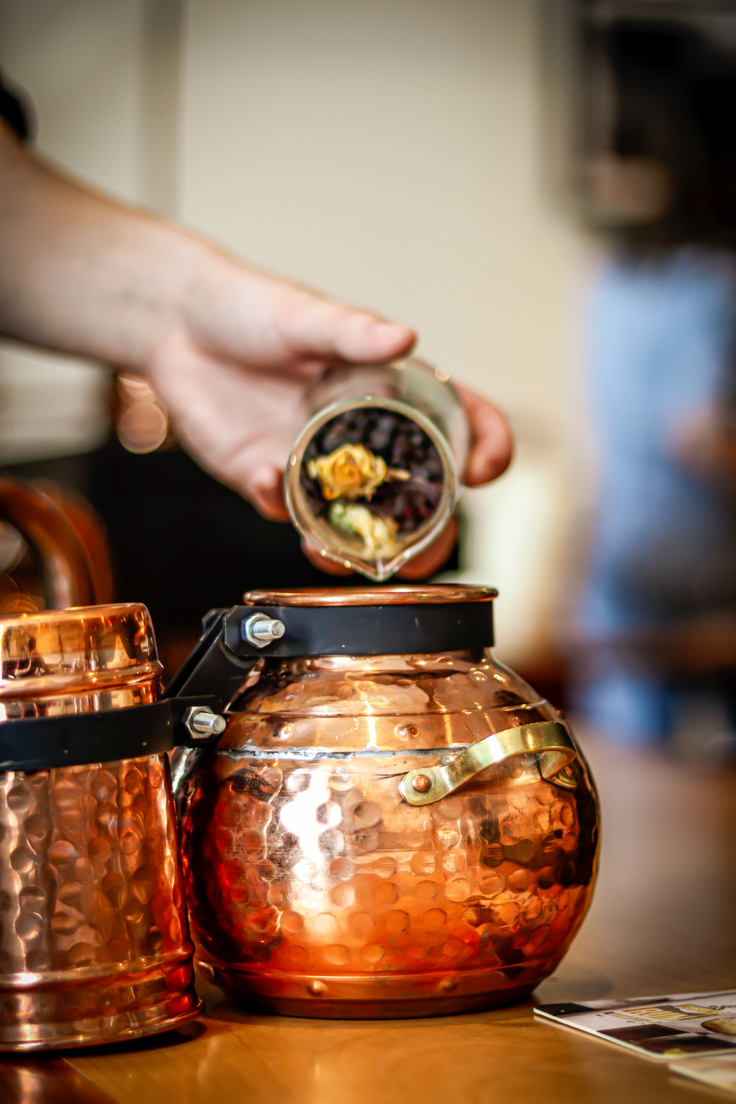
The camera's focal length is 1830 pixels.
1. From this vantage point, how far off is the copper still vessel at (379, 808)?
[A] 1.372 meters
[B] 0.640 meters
[B] 0.640 meters
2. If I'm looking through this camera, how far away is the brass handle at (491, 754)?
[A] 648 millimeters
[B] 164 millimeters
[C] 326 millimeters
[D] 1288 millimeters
[A] 648 millimeters
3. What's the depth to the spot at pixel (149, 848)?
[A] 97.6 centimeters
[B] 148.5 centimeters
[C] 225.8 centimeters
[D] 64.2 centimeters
[D] 64.2 centimeters
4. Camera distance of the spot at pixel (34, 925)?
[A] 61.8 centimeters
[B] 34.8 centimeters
[A] 61.8 centimeters
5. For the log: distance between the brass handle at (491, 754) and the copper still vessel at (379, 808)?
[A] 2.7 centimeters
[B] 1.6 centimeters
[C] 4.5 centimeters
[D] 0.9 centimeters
[C] 4.5 centimeters
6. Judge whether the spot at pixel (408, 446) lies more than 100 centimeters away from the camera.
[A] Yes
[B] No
[B] No
